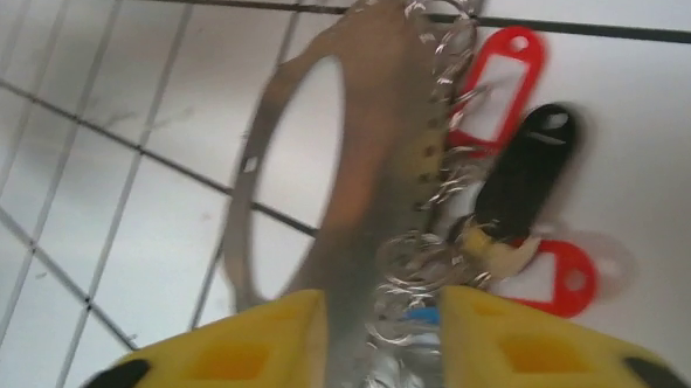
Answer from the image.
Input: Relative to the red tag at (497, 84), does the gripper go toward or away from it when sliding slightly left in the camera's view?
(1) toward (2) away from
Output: (2) away from
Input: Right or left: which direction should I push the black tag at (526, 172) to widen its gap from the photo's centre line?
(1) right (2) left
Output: (1) right
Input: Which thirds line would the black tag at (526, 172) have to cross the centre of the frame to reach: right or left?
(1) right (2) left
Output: (2) left
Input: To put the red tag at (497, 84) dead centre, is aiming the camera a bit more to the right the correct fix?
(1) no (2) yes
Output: (2) yes
